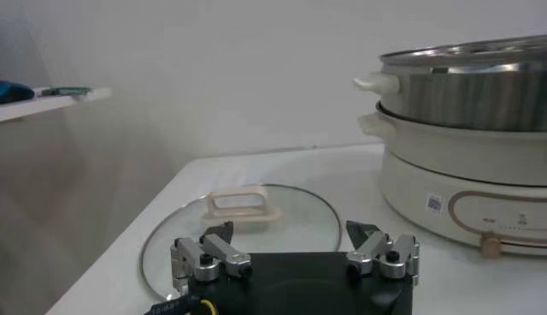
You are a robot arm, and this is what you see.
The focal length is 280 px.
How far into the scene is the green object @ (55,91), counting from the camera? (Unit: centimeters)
Looking through the camera, the green object @ (55,91) is about 52.3 centimetres away.
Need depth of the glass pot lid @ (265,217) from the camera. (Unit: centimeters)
From the lens, the glass pot lid @ (265,217) is about 38.9 centimetres away.
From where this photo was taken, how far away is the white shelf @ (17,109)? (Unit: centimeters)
Relative to the camera, the white shelf @ (17,109) sits at a depth of 40.9 centimetres.
